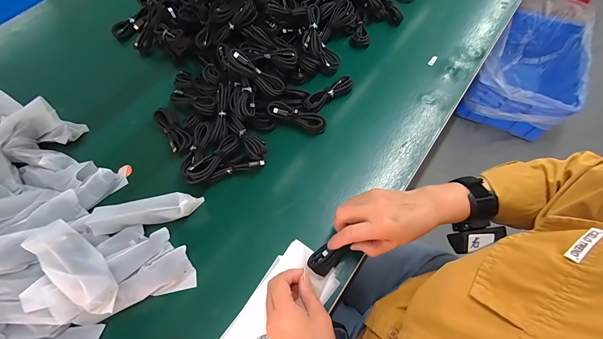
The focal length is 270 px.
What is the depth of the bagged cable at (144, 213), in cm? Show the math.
Edges: (84, 223), (204, 200)
True span: about 18.8 cm
Span in pixels = sqrt((204 - 84)^2 + (223 - 200)^2) = 122 px
Depth = focal length * true span / span in pixels = 270 * 18.8 / 122 = 41.6 cm
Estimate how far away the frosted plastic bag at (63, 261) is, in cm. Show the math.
Edges: (34, 233), (112, 311)
True span: about 14.2 cm
Span in pixels = sqrt((112 - 34)^2 + (311 - 233)^2) = 110 px
Depth = focal length * true span / span in pixels = 270 * 14.2 / 110 = 34.9 cm
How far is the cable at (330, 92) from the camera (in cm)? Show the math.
Edges: (303, 109), (352, 80)
True span: about 11.1 cm
Span in pixels = sqrt((352 - 303)^2 + (109 - 80)^2) = 57 px
Depth = focal length * true span / span in pixels = 270 * 11.1 / 57 = 52.6 cm
